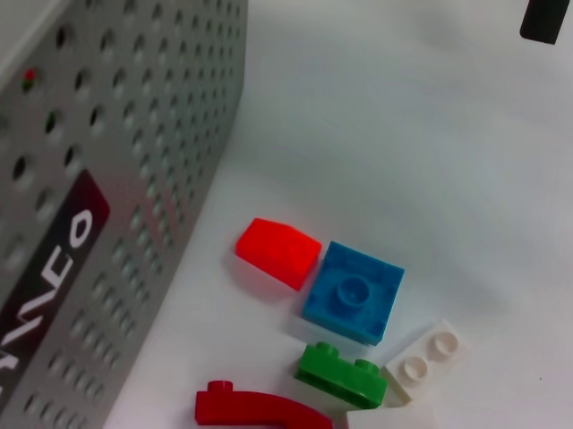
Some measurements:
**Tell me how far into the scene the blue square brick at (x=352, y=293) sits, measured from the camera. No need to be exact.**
215 millimeters

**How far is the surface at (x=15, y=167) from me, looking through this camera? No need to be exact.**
88 millimeters

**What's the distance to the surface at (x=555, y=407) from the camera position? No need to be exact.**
208 millimeters

